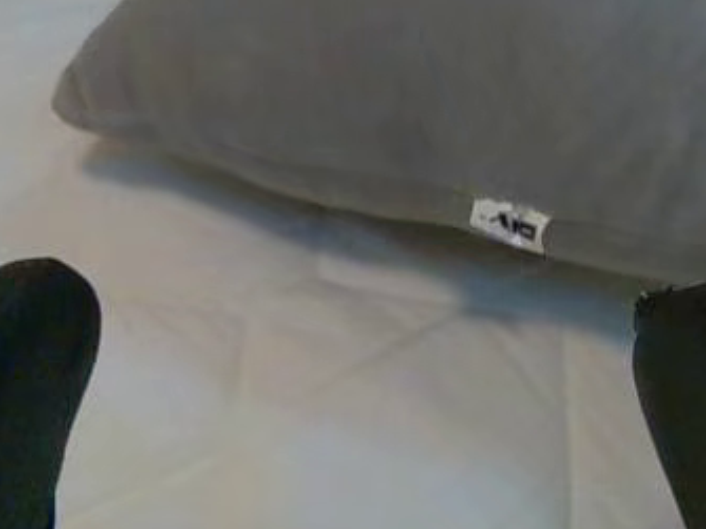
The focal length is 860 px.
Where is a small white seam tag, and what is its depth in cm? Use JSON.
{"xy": [517, 224], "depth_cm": 25.6}
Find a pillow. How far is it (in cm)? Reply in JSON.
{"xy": [456, 1], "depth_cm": 24.3}
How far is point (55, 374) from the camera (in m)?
0.085
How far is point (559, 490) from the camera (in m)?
0.273
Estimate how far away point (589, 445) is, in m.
0.282
